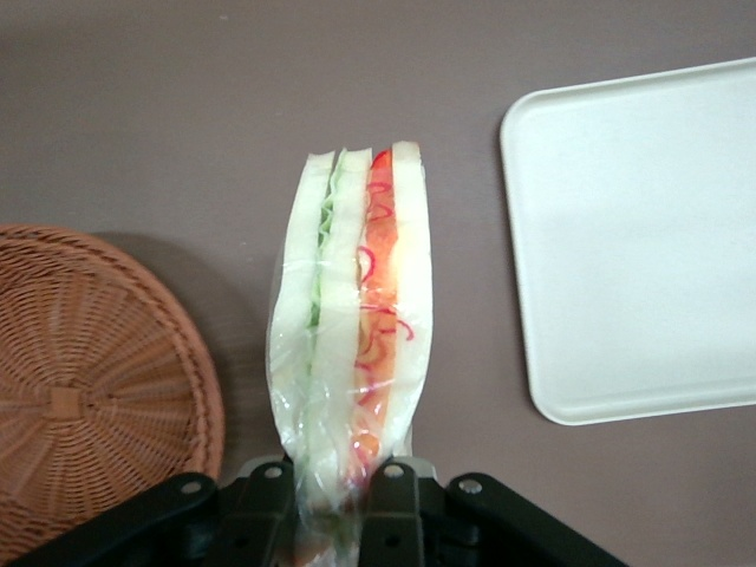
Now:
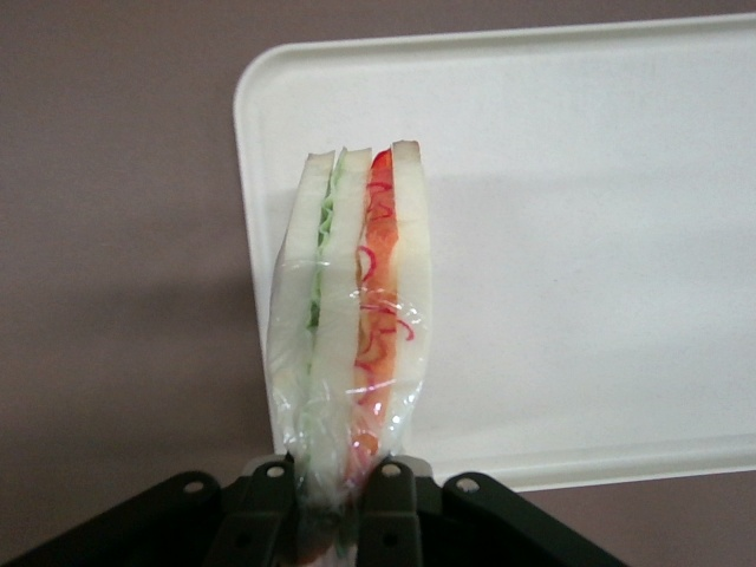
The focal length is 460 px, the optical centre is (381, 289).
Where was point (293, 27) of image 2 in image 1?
[536, 77]
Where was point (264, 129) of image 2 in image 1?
[517, 147]
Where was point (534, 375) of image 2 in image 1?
[724, 317]
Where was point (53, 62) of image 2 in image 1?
[374, 113]
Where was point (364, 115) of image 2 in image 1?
[587, 132]
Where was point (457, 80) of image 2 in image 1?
[654, 103]
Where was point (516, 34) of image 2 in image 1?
[697, 68]
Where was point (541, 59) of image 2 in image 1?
[716, 83]
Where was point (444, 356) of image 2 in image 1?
[652, 304]
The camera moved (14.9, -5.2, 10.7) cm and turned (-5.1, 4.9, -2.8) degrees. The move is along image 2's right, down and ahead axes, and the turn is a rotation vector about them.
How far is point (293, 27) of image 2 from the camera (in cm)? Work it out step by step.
Match in image 1: (536, 77)
Lens distortion: small
With the camera's turn undone = (536, 77) rotated by (5.1, -4.9, 2.8) degrees = (511, 39)
Disparity in x = 511 - 293 = 218 px
Pixels from centre = 511 - 381 = 130 px
Depth = (focal length · move right - pixels from centre · move ahead) / disparity = (460 · 14.9 - 130 · 10.7) / 218 = (6854 - 1391) / 218 = 5463 / 218 = 25.1 cm
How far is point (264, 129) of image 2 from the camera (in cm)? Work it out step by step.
Match in image 1: (517, 147)
Lens distortion: small
With the camera's turn undone = (517, 147) rotated by (5.1, -4.9, 2.8) degrees = (486, 111)
Disparity in x = 486 - 264 = 222 px
Pixels from centre = 486 - 381 = 105 px
Depth = (focal length · move right - pixels from centre · move ahead) / disparity = (460 · 14.9 - 105 · 10.7) / 222 = (6854 - 1123.5) / 222 = 5730.5 / 222 = 25.8 cm
